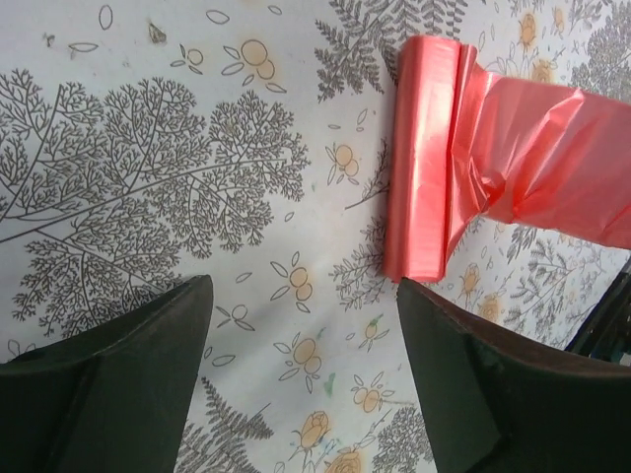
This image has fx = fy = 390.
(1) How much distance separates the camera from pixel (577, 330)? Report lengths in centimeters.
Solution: 37.1 cm.
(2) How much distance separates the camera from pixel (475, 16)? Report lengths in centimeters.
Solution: 22.6 cm.
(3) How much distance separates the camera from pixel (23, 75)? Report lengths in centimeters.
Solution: 11.3 cm.
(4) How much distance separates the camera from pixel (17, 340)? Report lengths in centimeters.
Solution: 12.0 cm.
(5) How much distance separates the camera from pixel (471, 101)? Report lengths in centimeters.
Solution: 19.9 cm.
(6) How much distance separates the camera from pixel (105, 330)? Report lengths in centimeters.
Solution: 9.1 cm.
